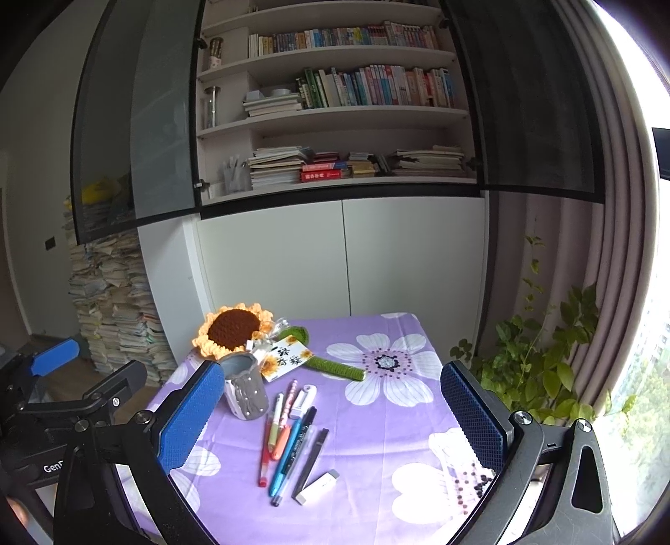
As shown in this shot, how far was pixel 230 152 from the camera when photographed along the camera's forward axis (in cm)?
82.3

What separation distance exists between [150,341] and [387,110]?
57.09 inches

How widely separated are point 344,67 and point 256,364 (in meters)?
1.103

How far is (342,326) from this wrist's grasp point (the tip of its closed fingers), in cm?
54.3

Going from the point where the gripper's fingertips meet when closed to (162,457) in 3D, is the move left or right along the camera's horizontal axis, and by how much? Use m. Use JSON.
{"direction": "left", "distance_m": 0.055}

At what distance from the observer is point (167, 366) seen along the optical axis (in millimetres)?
1069

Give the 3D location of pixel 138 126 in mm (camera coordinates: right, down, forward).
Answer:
(-767, -633, 653)

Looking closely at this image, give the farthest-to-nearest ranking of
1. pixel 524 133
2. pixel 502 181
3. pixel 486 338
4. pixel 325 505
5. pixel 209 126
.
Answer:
pixel 486 338 > pixel 209 126 > pixel 502 181 > pixel 524 133 > pixel 325 505

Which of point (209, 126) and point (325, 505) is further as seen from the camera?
point (209, 126)

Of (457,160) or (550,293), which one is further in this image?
(457,160)

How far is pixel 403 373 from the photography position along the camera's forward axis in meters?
0.470

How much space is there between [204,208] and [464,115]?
1.030 m

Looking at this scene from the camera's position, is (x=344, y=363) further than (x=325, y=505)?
Yes

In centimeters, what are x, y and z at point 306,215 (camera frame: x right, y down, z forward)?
(-8.7, -23.5, 82.3)

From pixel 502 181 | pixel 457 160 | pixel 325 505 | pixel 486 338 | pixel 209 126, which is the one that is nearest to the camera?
pixel 325 505

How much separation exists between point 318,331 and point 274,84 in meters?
1.080

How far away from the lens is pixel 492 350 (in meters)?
0.915

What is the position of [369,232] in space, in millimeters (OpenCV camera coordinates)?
(122, -180, 842)

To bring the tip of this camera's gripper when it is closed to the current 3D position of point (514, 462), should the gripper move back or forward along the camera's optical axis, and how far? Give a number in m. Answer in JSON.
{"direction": "back", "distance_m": 0.083}

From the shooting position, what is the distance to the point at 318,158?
2.954ft

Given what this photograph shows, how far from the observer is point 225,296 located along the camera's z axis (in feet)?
3.053

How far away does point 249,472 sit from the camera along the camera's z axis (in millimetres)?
282

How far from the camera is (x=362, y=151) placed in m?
1.038

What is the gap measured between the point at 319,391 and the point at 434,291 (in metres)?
0.643

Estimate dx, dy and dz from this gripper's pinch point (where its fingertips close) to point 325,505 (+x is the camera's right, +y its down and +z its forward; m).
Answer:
(-0.011, 0.233, 0.105)

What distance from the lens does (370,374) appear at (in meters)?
0.484

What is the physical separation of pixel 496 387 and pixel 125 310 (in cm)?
154.6
